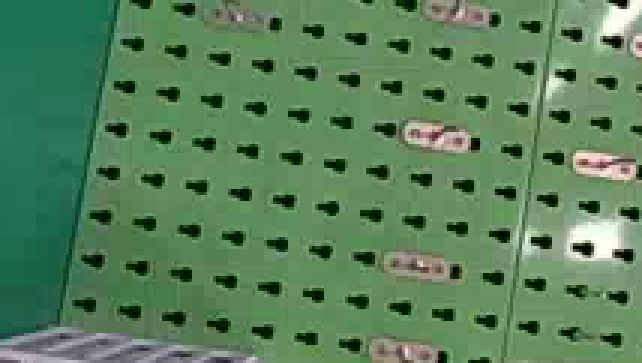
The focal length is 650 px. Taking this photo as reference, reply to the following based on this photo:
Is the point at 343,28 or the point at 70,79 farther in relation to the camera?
the point at 343,28

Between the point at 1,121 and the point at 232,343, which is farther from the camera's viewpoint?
the point at 232,343

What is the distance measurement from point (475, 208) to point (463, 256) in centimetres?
5.7

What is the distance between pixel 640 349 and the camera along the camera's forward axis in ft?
2.28

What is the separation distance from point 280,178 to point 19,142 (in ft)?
0.84

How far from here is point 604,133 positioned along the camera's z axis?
723 millimetres

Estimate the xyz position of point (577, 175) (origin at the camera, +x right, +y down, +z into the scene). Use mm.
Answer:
(300, -8, 722)

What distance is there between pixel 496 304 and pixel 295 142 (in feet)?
0.97

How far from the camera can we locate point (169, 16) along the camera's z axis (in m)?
0.79

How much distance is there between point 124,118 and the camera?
0.79 meters

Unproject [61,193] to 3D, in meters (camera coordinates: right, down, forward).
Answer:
(-0.269, 0.014, 0.741)

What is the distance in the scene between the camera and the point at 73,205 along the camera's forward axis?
76.7 cm

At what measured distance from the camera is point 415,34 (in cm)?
75.9

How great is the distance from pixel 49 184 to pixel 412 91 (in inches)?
15.59

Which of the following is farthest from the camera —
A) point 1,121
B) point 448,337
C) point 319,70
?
point 319,70

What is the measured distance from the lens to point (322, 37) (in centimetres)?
77.4

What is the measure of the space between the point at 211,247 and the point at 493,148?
34.2 cm

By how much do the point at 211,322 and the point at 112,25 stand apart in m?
0.36

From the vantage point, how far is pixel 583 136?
726 millimetres

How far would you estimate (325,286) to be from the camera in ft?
2.43

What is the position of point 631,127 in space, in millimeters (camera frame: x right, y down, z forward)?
(368, -65, 724)

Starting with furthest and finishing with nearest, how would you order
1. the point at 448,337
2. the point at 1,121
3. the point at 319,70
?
the point at 319,70 > the point at 448,337 > the point at 1,121
